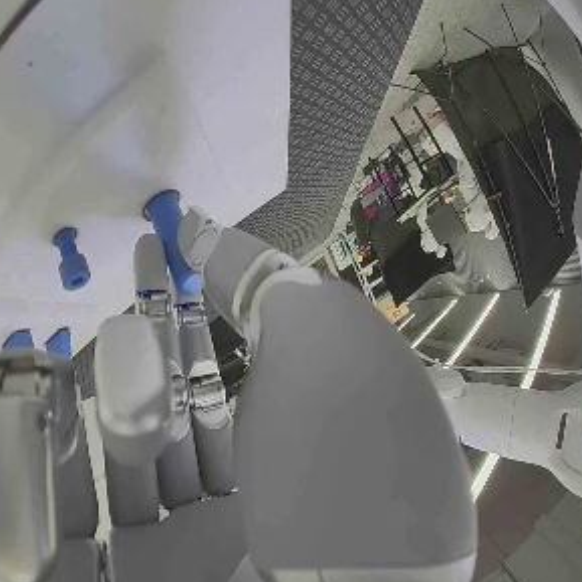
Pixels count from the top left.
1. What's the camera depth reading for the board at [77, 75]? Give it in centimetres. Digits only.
5.6
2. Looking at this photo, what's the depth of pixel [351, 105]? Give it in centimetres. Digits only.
18.7
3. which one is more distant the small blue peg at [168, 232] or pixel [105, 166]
small blue peg at [168, 232]
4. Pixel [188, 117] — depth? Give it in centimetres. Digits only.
10.5
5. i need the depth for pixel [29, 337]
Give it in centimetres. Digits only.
11.8
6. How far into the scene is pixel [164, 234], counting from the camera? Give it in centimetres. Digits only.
12.1
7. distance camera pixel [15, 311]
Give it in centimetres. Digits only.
10.2
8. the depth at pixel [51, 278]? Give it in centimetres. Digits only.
11.0
